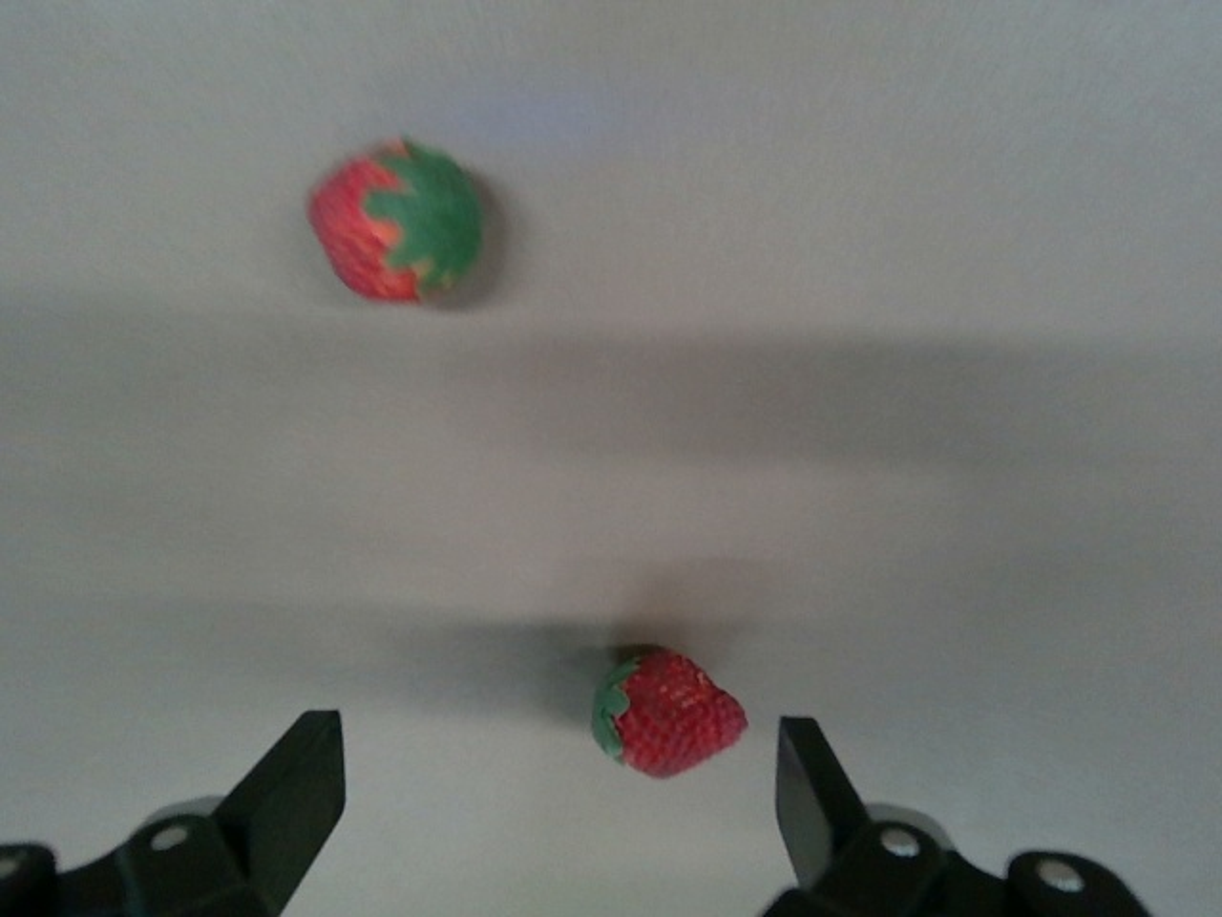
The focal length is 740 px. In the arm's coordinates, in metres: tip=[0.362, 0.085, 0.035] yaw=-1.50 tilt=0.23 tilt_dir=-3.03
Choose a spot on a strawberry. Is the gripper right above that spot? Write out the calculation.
Strawberry: pixel (663, 717)
Spot straight below the gripper: (573, 625)
Gap right in the picture ≈ 0.023 m
Gap up in the picture ≈ -0.014 m
Picture right, in the arm's axes = (cos(yaw), sin(yaw)) = (cos(-1.50), sin(-1.50)) = (0.071, -0.997)
Picture up, in the arm's axes = (-sin(yaw), cos(yaw)) = (0.997, 0.071)
Move = gap right · picture right + gap up · picture up = 0.023 · (0.071, -0.997) + (-0.014) · (0.997, 0.071) = (-0.012, -0.024) m
New position = tip + move = (0.362, 0.085) + (-0.012, -0.024) = (0.350, 0.061) m
Distance to move = √((-0.012)² + (-0.024)²) = 0.027 m
Lined up (within 0.02 m)? 0.027 ≥ 0.02, so no
